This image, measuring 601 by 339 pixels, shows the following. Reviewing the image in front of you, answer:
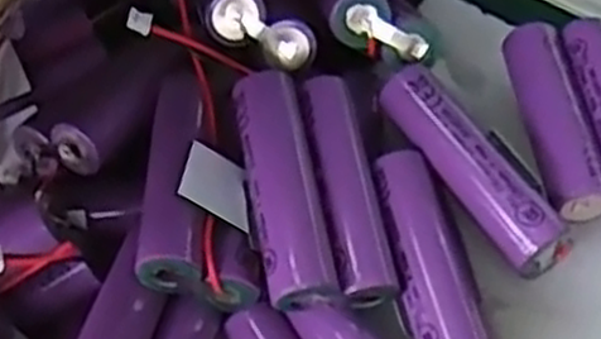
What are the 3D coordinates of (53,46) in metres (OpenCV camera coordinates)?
(-0.085, -0.043, 0.334)

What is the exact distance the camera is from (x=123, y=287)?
0.264 meters

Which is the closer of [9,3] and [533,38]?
[9,3]

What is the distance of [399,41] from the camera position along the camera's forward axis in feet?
0.962

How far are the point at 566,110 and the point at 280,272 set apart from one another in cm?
10.7

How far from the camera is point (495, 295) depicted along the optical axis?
0.979 ft

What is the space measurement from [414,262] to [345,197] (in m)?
0.026

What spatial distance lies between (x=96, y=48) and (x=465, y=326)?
0.161 meters

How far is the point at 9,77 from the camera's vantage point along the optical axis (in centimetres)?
32.8

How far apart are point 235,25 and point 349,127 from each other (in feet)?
0.151

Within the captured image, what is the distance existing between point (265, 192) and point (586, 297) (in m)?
0.104

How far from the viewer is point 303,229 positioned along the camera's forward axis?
0.850 ft

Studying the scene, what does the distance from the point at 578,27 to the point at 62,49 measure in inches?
6.79

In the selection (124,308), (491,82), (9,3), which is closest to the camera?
(9,3)

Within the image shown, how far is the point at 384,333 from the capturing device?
0.273 metres

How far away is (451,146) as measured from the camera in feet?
0.912

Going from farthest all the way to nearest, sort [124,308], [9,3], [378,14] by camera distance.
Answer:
[378,14], [124,308], [9,3]

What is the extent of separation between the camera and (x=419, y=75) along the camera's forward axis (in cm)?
28.8

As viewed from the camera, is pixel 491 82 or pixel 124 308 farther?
pixel 491 82

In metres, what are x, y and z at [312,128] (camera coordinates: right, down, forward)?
(0.003, -0.012, 0.276)

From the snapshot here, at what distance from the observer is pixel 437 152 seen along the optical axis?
279mm

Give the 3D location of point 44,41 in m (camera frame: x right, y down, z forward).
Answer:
(-0.088, -0.044, 0.333)

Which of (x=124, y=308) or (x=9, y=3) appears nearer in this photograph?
(x=9, y=3)
